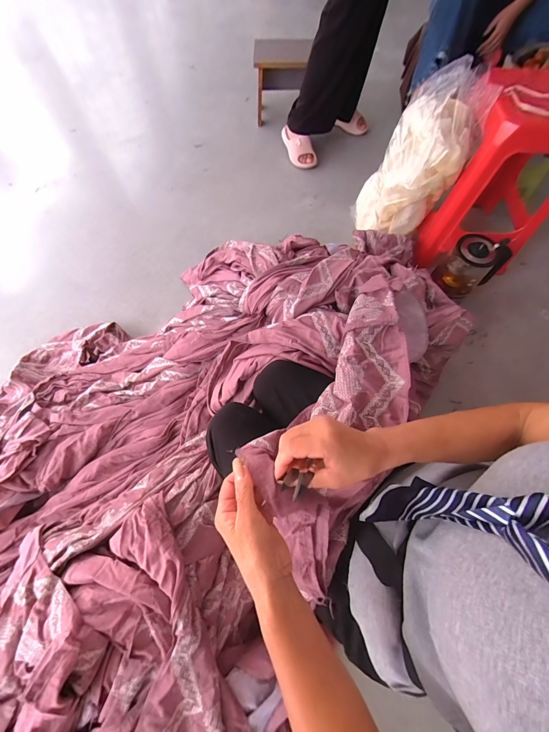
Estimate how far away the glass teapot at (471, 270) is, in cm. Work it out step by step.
Edge pixels: (449, 297), (507, 239)
Actual size: about 25.1 cm
Apparent size = sqrt((507 - 449)^2 + (297 - 239)^2) = 82 px
Focal length: about 290 px
Distance from the camera = focal length * actual size / apparent size = 290 * 25.1 / 82 = 88.8 cm
